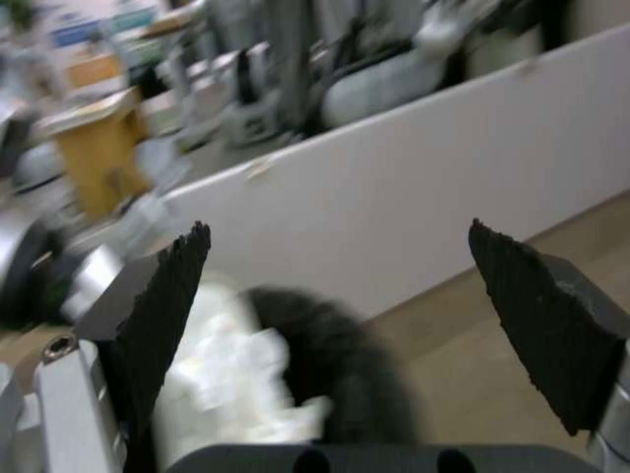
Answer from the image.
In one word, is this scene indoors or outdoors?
Indoors
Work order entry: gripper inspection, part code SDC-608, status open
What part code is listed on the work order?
The part code listed is SDC-608.
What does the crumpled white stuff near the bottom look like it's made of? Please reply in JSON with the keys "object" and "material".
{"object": "crumpled white stuff", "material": "thin plastic or paper"}
Which of the white board at (407, 191) and point (434, 417) is the camera farther from?
The white board at (407, 191).
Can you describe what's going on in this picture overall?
Two dark, rough-edged gripper fingers reach in from the left and right sides, with a black rounded item and crumpled white material blurred below and between them. A long pale panel runs diagonally behind them, and beyond it is a cluttered area with grey equipment and a yellowish-tan object.
